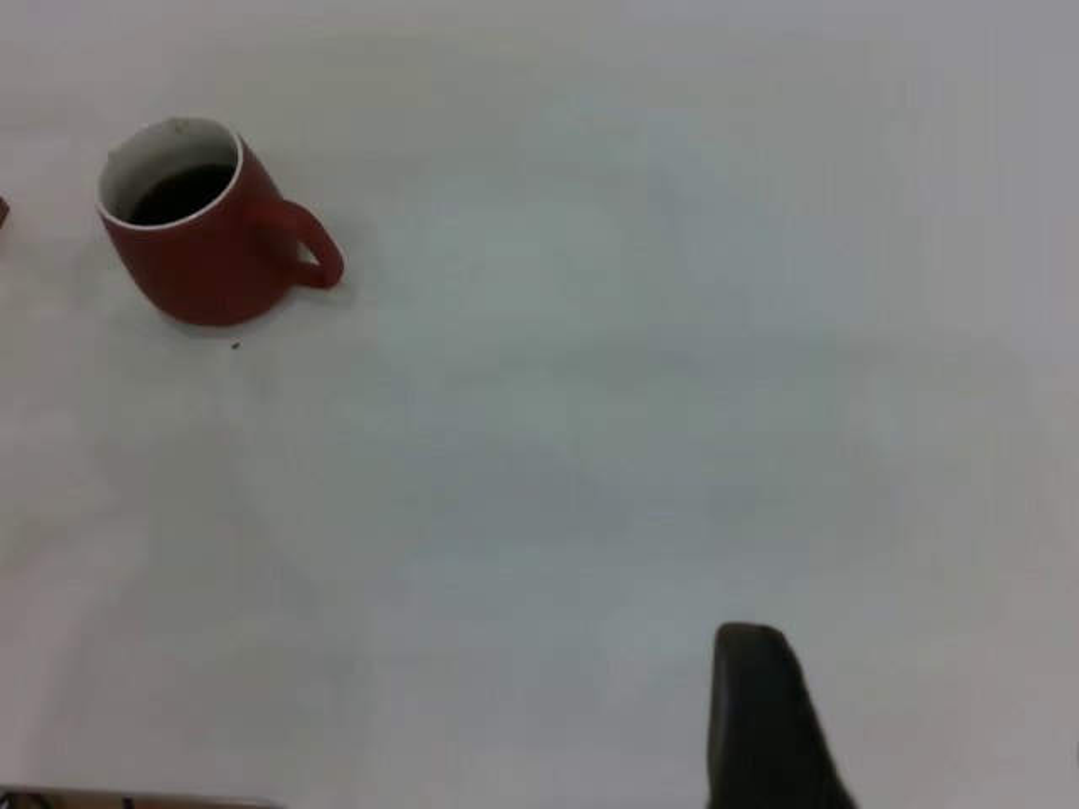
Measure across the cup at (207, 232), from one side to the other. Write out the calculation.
Physical size: about 9.6 cm
Opposite edges: (142, 292), (269, 176)
Size in pixels = sqrt((269 - 142)^2 + (292 - 176)^2) = 172 px
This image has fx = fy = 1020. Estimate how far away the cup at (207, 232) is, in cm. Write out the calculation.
Depth = focal length * physical size / size in pixels = 1020 * 9.6 / 172 = 56.9 cm
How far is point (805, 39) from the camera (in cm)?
67.2
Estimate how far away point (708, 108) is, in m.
0.647
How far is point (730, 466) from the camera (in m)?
0.523
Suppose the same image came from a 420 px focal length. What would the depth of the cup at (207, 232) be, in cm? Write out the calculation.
Depth = focal length * physical size / size in pixels = 420 * 9.6 / 172 = 23.4 cm
